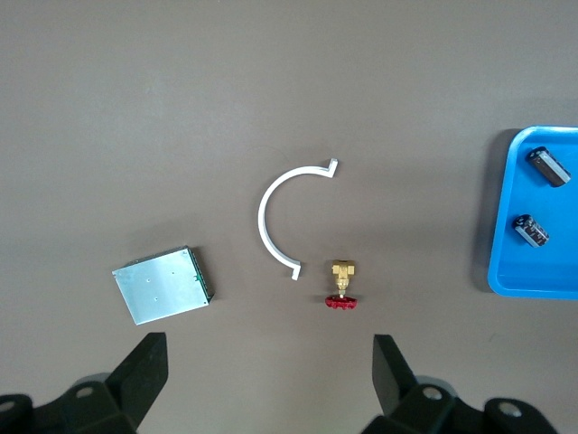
In the real scene, pixel (78, 82) and the capacitors seen at (550, 166) are separated by 28 inches, point to point.
Taking the capacitors seen at (550, 166) as the reference, pixel (553, 374) is farther away by 4 inches.
Looking through the camera, pixel (294, 89) is about 21 inches away.
In camera coordinates, pixel (78, 82) has a depth of 21 inches.
Relative to the camera, pixel (156, 53) sits at a depth of 20 inches.
